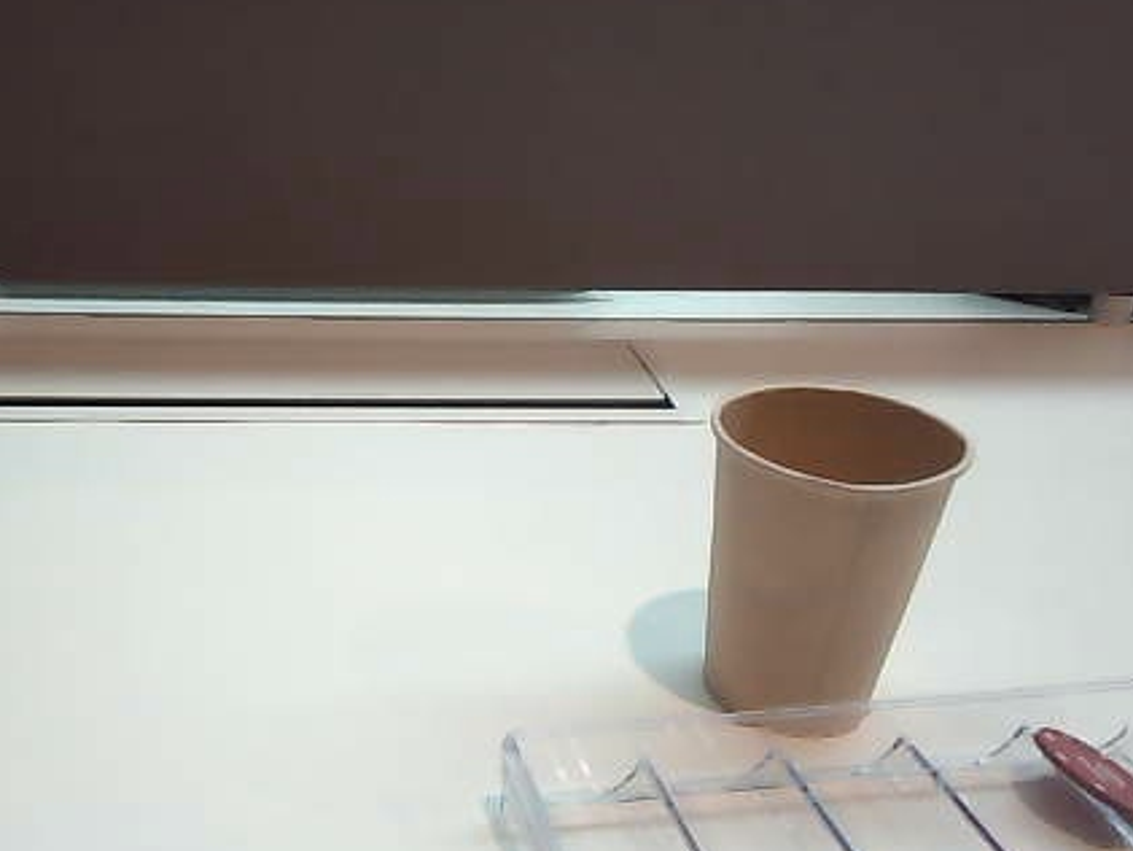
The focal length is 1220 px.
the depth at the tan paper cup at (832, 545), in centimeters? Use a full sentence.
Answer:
The tan paper cup at (832, 545) lies at roughly 34 cm from the camera.
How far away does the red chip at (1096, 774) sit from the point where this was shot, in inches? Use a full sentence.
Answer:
Relative to the camera, the red chip at (1096, 774) sits at a depth of 14 in.
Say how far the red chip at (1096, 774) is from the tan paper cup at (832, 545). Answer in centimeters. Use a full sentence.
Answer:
The vector from the red chip at (1096, 774) to the tan paper cup at (832, 545) has a length of 10 cm.
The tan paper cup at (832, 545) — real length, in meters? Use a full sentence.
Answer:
The object referred to as the tan paper cup at (832, 545) is roughly 0.10 m long.
